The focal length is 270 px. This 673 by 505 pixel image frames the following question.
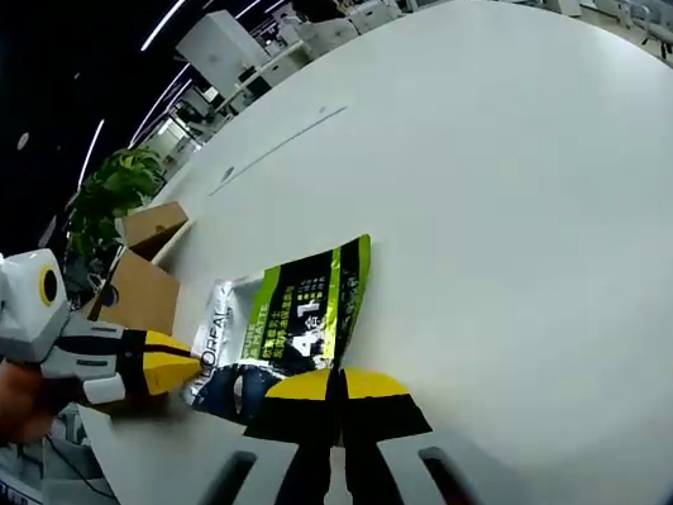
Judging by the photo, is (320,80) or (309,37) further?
(309,37)

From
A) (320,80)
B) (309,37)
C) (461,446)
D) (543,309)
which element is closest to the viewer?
(461,446)

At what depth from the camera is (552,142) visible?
0.122 meters

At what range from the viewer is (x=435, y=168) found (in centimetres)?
16.9

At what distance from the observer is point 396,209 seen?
170mm

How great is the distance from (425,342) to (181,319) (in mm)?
267

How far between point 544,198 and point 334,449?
0.173 m

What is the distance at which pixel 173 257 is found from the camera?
1.283ft

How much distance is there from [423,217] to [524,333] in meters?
0.090

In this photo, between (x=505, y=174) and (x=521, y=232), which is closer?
(x=521, y=232)

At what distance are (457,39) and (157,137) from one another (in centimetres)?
628.5

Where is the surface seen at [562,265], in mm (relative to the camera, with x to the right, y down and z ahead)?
(106, 6, 92)

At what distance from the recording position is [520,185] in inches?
4.91

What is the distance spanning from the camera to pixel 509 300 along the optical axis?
3.98 inches

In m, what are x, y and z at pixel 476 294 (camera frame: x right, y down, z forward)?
(0.066, 0.020, 0.113)

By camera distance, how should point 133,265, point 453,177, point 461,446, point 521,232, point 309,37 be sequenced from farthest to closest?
point 309,37, point 133,265, point 453,177, point 521,232, point 461,446

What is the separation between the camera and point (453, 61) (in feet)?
0.799

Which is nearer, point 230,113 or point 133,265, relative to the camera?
point 133,265

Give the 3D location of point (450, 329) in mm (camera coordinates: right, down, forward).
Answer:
(53, 35, 111)

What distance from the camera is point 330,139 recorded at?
0.921ft

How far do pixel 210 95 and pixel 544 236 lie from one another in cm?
619.4

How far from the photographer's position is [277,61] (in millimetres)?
2341

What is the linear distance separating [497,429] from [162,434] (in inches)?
11.23
